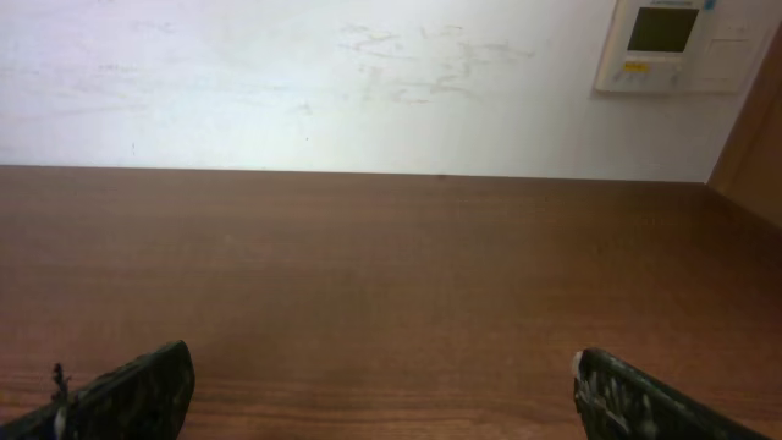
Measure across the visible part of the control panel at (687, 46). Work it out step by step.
Physical size ≈ 20.8 cm
Opposite edges: (605, 46), (752, 46)
Size in the image = 752 - 605 = 147 px
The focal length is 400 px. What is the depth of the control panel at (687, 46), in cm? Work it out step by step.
Distance from the camera = focal length * physical size / size in the image = 400 * 20.8 / 147 = 56.6 cm
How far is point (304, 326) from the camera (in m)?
0.338
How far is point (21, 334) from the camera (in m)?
0.318
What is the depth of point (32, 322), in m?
0.330
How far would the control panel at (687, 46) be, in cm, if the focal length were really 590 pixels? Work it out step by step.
Distance from the camera = focal length * physical size / size in the image = 590 * 20.8 / 147 = 83.5 cm
